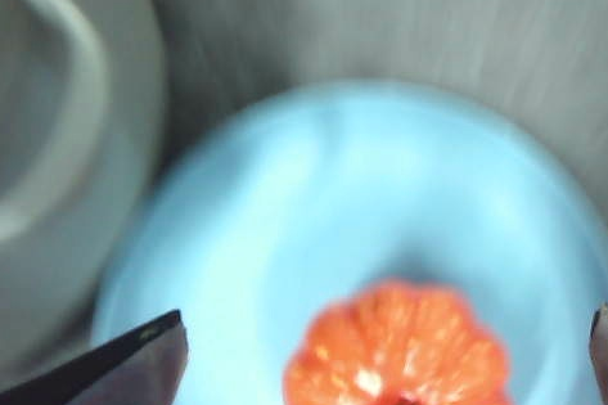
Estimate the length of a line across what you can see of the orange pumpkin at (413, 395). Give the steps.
Physical size ≈ 7.1 cm
Opposite edges: (285, 399), (504, 393)
Apparent size = √((504 - 285)² + (399 - 393)²) = 219 px
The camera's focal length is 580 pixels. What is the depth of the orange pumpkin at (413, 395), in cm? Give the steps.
Distance from the camera = focal length × physical size / apparent size = 580 × 7.1 / 219 = 18.8 cm
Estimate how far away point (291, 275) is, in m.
0.249
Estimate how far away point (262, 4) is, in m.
0.275
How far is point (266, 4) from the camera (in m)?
0.275
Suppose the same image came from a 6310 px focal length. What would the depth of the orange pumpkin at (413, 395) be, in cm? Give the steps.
Distance from the camera = focal length × physical size / apparent size = 6310 × 7.1 / 219 = 204.6 cm
